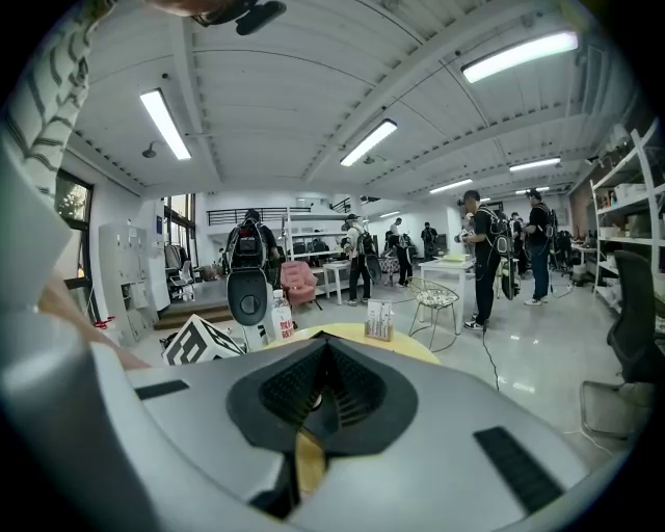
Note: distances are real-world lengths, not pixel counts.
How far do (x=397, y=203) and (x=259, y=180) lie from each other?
426.0 cm

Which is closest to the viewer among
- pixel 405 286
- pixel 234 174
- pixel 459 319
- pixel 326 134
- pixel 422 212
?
pixel 459 319

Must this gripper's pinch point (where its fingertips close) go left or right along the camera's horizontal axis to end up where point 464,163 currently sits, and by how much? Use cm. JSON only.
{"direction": "right", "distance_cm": 318.0}

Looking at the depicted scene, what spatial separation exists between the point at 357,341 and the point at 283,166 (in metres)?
3.463

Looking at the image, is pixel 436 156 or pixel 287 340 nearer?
pixel 287 340

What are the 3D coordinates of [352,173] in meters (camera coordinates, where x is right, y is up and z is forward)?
(0.525, 2.225, 3.516)

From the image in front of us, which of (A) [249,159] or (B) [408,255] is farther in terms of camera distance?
(B) [408,255]

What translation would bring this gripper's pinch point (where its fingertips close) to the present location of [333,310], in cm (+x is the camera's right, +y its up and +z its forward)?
(3.5, -75.3, 252.2)

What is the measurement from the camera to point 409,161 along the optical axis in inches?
114.89

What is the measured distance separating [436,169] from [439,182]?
3.090 ft

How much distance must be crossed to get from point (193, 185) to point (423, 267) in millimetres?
4493

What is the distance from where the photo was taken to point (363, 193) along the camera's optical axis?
4262 mm

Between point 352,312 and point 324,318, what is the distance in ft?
1.587

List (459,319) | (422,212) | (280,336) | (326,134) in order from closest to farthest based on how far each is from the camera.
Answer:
(280,336)
(459,319)
(326,134)
(422,212)

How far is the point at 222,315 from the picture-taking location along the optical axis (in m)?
2.331

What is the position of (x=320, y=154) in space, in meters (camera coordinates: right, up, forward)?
(-0.199, 2.009, 2.535)

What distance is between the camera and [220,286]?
4.502 meters

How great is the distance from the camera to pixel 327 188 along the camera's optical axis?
3.816 m

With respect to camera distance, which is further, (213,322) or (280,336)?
(213,322)

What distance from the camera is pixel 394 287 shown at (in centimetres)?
361.2

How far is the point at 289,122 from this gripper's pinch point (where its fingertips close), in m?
2.615

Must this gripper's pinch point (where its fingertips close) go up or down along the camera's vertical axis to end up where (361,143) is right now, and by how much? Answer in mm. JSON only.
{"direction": "up", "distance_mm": 1739}

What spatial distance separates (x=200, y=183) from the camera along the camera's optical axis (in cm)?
255.1

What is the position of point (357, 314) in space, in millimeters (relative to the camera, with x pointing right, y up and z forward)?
(421, -808, 2394)

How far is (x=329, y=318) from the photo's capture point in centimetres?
233.1

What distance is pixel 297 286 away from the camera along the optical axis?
106.73 inches

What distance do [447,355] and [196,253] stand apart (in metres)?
8.570
